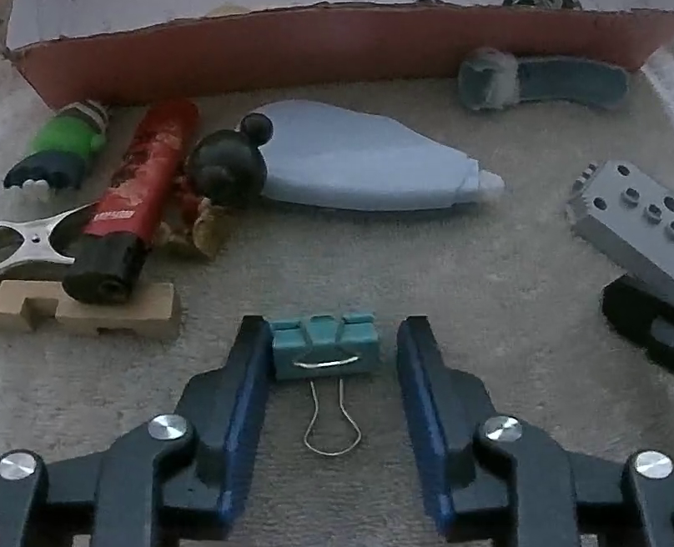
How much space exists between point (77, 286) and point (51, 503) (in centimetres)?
6.4

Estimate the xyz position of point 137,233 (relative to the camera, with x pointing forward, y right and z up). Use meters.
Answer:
(0.123, -0.051, 0.009)

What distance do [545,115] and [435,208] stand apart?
71 millimetres

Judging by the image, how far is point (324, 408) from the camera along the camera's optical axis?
12.2cm

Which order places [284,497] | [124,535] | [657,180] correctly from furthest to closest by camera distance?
1. [657,180]
2. [284,497]
3. [124,535]

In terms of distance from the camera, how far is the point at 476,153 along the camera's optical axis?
0.169 m

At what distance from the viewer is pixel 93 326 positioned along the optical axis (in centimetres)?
12.4

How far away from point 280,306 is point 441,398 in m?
0.058

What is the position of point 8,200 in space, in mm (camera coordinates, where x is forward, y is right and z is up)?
(151, -115, 22)

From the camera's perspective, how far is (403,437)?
119 millimetres

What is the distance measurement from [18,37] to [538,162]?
0.615 feet

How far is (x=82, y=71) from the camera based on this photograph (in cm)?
14.6

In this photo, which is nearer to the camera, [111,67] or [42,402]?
[42,402]

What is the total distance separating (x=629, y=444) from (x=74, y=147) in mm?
187

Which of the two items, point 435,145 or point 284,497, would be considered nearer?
point 284,497

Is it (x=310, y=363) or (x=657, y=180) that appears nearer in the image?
(x=310, y=363)

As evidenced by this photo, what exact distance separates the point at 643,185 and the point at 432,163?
0.272ft

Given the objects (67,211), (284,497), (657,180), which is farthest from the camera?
(657,180)

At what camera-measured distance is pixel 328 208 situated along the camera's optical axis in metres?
0.145

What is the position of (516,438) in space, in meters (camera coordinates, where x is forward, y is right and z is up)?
(0.079, 0.030, -0.028)

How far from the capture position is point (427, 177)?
5.74 inches

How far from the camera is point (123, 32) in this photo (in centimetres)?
13.4

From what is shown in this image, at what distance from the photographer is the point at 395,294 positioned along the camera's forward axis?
0.140 meters
